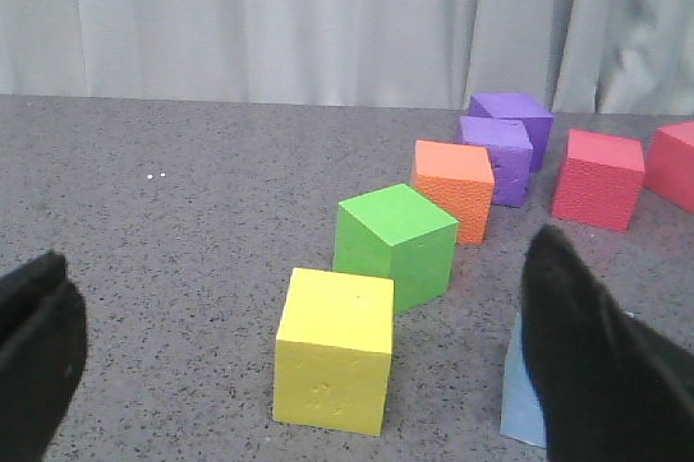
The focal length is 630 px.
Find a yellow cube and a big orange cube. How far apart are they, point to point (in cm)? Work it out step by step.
Yellow cube: at (334, 338), depth ≈ 32.3 cm
Big orange cube: at (453, 175), depth ≈ 48.7 cm
Offset in the image plane ≈ 12.6 cm
Depth offset = 48.7 - 32.3 = 16.4 cm
Straight-line distance = √(offset in the image plane² + depth offset²) = √(12.6² + 16.4²) = 20.7 cm
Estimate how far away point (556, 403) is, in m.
0.090
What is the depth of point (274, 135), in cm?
67.1
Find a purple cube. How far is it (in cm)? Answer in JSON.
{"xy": [518, 106], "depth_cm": 61.5}
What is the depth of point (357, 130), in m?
0.695
